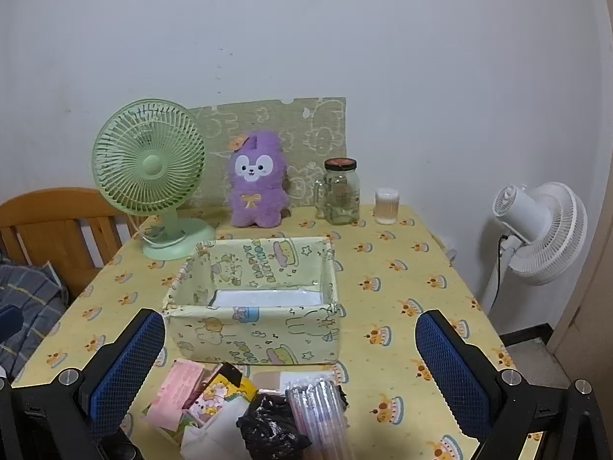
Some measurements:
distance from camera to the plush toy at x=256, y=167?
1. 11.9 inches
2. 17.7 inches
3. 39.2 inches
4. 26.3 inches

4.

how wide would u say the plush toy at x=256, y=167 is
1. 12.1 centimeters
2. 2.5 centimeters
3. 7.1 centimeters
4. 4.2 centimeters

1.

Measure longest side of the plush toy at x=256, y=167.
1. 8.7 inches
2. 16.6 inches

1.

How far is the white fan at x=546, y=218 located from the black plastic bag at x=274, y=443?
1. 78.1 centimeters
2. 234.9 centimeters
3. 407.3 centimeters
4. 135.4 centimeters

1.

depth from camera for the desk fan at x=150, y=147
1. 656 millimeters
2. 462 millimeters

2.

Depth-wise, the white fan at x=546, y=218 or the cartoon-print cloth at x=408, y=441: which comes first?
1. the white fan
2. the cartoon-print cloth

2.

